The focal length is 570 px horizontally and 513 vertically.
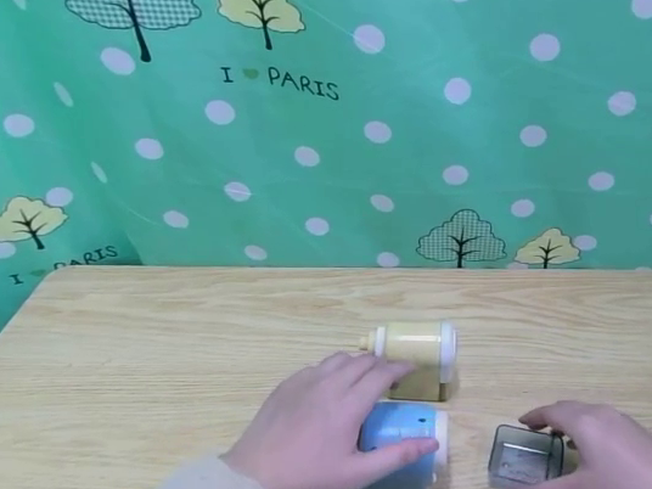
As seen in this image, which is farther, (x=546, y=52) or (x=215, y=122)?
(x=215, y=122)

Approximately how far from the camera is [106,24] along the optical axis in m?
0.517

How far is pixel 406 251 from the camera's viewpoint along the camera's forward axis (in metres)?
0.666

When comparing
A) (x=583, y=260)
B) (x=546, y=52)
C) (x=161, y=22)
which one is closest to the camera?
(x=546, y=52)

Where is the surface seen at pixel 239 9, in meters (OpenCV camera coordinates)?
(-0.074, -0.225, 0.497)

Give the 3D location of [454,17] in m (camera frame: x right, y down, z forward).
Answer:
(0.109, -0.215, 0.461)

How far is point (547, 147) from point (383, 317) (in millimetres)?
268

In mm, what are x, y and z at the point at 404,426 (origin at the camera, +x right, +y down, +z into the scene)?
(60, 150, 431)

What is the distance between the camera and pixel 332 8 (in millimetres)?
469

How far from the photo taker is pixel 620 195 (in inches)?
22.35

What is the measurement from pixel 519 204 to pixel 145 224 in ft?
1.387

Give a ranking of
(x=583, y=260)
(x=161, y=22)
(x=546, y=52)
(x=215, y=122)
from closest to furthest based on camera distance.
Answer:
(x=546, y=52) < (x=161, y=22) < (x=215, y=122) < (x=583, y=260)

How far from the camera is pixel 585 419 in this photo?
0.400m

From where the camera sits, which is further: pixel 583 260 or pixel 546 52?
pixel 583 260

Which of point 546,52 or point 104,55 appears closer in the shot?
point 546,52

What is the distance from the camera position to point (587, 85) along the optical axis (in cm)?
47.9

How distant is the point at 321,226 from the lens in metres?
0.657

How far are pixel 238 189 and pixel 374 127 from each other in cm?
17.6

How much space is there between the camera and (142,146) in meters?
0.609

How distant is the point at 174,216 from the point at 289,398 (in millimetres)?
329

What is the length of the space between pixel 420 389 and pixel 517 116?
11.81 inches

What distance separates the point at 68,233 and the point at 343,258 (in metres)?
0.322

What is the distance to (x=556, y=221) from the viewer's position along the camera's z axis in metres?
0.611
